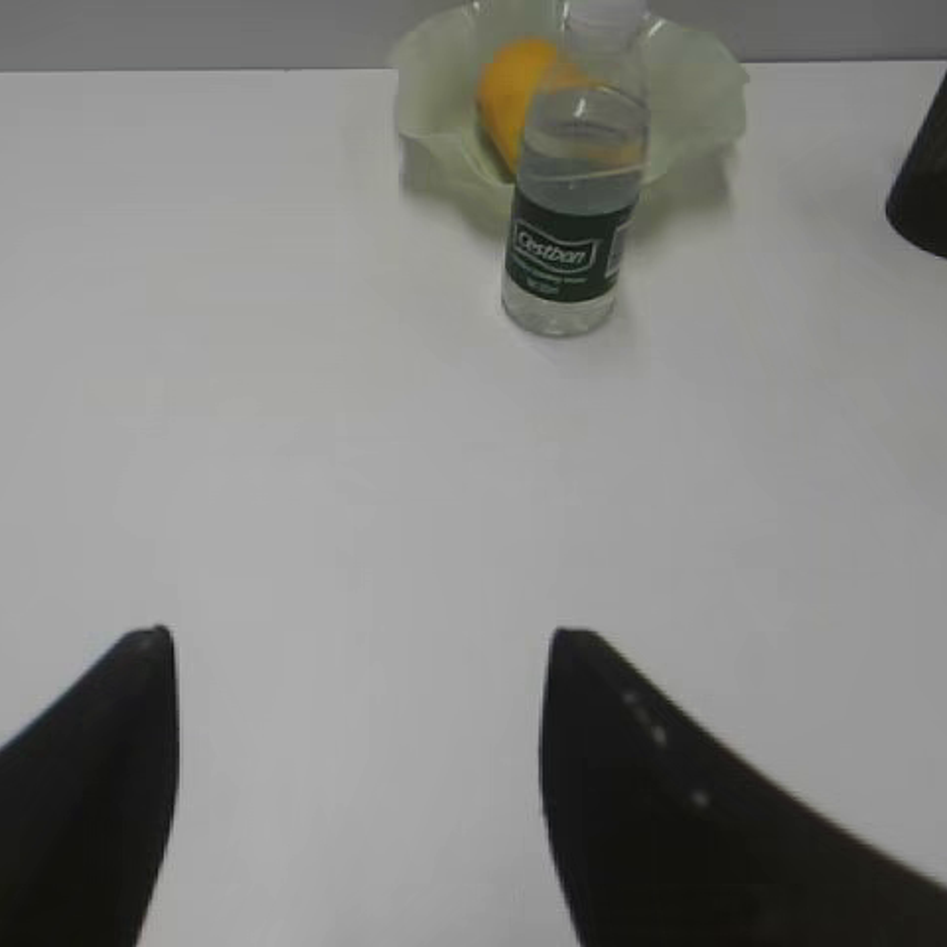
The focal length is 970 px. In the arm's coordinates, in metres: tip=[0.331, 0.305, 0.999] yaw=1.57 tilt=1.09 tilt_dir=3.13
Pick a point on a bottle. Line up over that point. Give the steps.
Bottle: at (582, 152)
Spot straight below the gripper: below the image
Error right in the image ≈ 0.107 m
Error up in the image ≈ 0.323 m
Image right, in the arm's axes = (cos(yaw), sin(yaw)) = (cos(1.57), sin(1.57)) = (0.001, 1.000)
Image up, in the arm's axes = (-sin(yaw), cos(yaw)) = (-1.000, 0.001)
Move = error right × image right + error up × image up = 0.107 × (0.001, 1.000) + 0.323 × (-1.000, 0.001) = (-0.323, 0.107) m
New position = tip + move = (0.331, 0.305) + (-0.323, 0.107) = (0.008, 0.412) m
Distance to move = √((-0.323)² + 0.107²) = 0.340 m
Already lined up (within 0.02 m)? 0.340 ≥ 0.02, so no
